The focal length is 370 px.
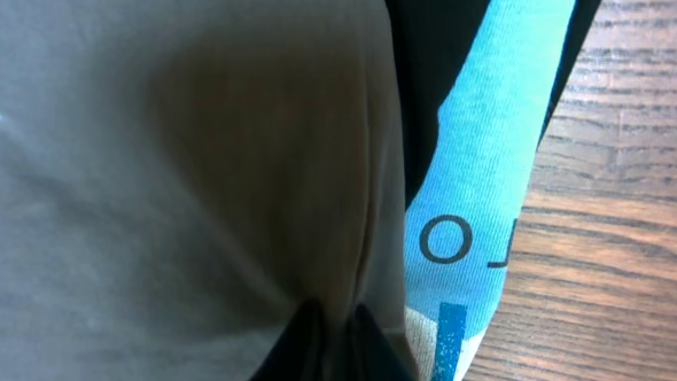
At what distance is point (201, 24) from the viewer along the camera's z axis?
0.10m

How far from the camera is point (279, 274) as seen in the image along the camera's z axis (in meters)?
0.11

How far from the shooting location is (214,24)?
0.10 metres

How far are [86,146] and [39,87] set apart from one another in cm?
2.2

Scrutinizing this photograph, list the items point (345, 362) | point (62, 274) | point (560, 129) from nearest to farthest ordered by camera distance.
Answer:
point (345, 362) < point (560, 129) < point (62, 274)

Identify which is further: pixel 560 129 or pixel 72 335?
pixel 72 335

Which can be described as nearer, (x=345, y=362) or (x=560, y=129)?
(x=345, y=362)

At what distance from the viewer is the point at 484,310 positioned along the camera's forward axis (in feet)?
0.34

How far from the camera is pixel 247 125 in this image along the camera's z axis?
0.352ft

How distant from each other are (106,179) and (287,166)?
59mm

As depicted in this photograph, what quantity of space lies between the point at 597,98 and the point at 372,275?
79 mm

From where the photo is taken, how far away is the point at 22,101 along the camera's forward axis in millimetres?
113

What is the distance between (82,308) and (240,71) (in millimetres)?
100

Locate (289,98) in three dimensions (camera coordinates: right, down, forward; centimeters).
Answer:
(-1.4, -2.6, 10.4)

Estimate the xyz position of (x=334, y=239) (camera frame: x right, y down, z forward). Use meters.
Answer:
(-0.001, 0.013, 0.104)

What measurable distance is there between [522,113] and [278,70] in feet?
0.21

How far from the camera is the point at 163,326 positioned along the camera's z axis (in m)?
0.12

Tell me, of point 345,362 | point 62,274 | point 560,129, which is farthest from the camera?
point 62,274

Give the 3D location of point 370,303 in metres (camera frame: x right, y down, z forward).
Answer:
(0.009, 0.031, 0.102)

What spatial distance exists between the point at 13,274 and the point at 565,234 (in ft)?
0.60

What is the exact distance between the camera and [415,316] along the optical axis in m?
0.11

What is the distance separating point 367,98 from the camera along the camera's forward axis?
98 millimetres

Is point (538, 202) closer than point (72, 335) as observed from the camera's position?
Yes
